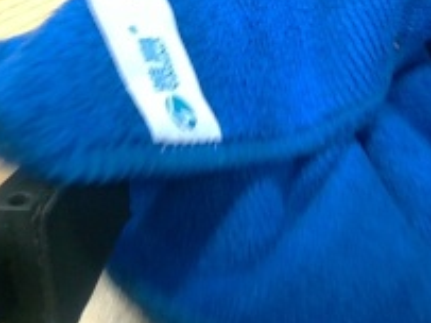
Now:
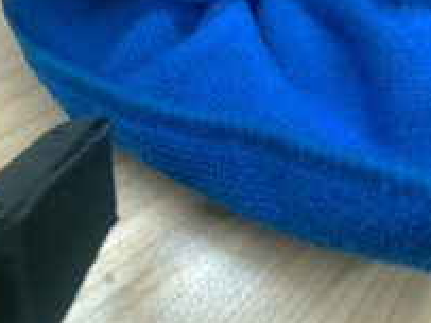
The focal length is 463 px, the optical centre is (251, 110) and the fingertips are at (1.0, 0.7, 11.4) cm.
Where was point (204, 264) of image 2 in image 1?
out of view
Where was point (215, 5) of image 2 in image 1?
[324, 155]
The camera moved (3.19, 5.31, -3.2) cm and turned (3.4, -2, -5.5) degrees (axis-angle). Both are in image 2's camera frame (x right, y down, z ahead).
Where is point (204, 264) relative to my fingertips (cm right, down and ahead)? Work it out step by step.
Match in image 1: out of view, so can't triangulate
Depth ≈ 12.2 cm
Right of the camera = (x − centre x) × depth / focal length = (204 − 251) × 12.2 / 463 = -1.2 cm
Down from the camera = (y − centre y) × depth / focal length = (264 − 110) × 12.2 / 463 = 4.1 cm
Offset = (right, down, depth) − fingertips = (-1.2, 4.1, 12.2) − (1.0, 0.7, 11.4) = (-2.2, 3.4, 0.8) cm
Between the fingers? no
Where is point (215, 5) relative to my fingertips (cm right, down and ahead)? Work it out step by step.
Match in image 1: (324, 155)
Lens distortion: small
With the camera's turn undone = (324, 155) rotated by (-3.4, 2, 5.5) degrees = (335, 191)
Disparity in y = 191 − 5 = 186 px
Pixels from centre = 191 − 110 = 81 px
Depth = (focal length × move down − pixels from centre × move ahead) / disparity = (463 × 5.31 − 81 × (-3.2)) / 186 = (2458.53 − (-259.2)) / 186 = 2717.73 / 186 = 14.6 cm
Right of the camera = (x − centre x) × depth / focal length = (215 − 251) × 14.6 / 463 = -1.1 cm
Down from the camera = (y − centre y) × depth / focal length = (5 − 110) × 14.6 / 463 = -3.3 cm
Offset = (right, down, depth) − fingertips = (-1.1, -3.3, 14.6) − (1.0, 0.7, 11.4) = (-2.1, -4.0, 3.2) cm
Between the fingers? no
